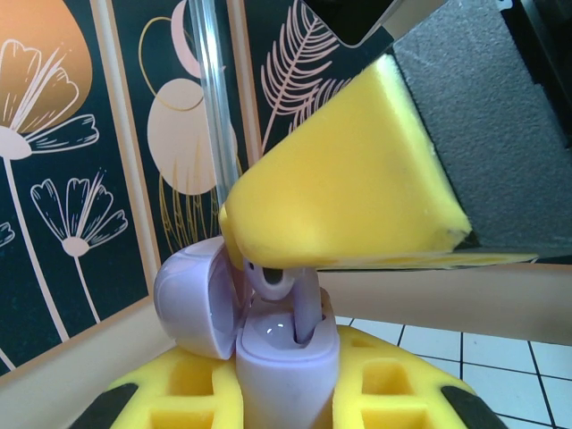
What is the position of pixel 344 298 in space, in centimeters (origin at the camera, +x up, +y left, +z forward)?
(-18.6, -13.7, 80.5)

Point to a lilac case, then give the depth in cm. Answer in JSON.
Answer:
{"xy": [286, 366], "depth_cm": 6.1}

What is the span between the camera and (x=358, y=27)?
122 mm

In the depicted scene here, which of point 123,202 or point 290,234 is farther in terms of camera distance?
point 123,202

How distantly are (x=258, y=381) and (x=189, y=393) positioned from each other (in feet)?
0.067

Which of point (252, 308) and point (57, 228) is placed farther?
point (57, 228)

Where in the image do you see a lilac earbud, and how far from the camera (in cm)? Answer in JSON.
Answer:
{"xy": [273, 279], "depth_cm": 6.9}

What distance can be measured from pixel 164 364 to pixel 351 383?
0.037m

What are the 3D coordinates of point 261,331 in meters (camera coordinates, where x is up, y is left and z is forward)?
(-0.023, 0.005, 0.071)

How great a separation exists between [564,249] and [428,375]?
32mm

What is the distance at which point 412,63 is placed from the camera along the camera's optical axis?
0.057m

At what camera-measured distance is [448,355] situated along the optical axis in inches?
22.62

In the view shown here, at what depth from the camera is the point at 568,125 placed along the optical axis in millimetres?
66

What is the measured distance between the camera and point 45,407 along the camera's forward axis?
50.3 cm

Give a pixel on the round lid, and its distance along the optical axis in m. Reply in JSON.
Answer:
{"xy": [189, 304], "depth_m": 0.066}

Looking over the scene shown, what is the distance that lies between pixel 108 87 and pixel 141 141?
10.6 centimetres

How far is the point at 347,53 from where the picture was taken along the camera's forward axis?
68.5 cm

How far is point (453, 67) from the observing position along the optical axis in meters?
0.059

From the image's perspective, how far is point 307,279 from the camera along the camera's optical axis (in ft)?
0.244

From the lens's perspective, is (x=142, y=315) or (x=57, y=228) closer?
(x=57, y=228)
